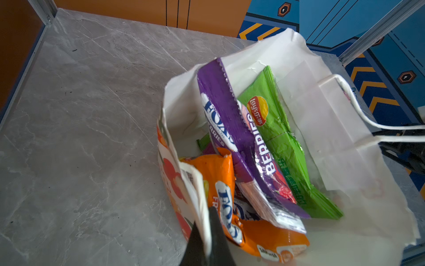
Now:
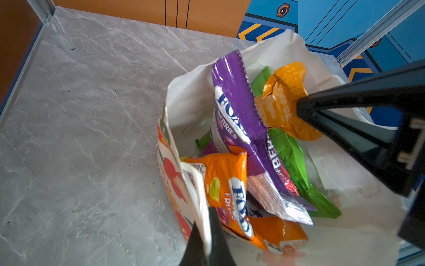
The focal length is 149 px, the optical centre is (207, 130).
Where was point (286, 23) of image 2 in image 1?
[287, 22]
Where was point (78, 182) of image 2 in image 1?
[80, 183]
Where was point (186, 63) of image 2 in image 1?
[187, 64]
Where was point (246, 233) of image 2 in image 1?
moved
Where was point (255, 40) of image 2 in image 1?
[256, 40]
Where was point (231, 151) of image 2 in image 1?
moved
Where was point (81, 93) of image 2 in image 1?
[82, 94]
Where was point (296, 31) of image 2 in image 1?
[297, 30]
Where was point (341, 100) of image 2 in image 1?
moved
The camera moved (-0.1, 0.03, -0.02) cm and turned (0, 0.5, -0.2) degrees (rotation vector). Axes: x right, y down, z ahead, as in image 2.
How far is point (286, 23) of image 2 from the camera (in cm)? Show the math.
In image 1: (287, 22)
Lens distortion: small, but non-square pixels can throw off triangulation
Estimated depth ~ 58.4 cm
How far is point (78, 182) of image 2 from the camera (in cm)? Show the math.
In image 1: (80, 183)
Lens distortion: small
Corrected for the turn = (80, 183) rotated by (0, -0.5, 0.2) degrees = (78, 183)
Disparity in y = 183 - 182 = 1 px, too small to triangulate
Estimated depth ~ 28.3 cm
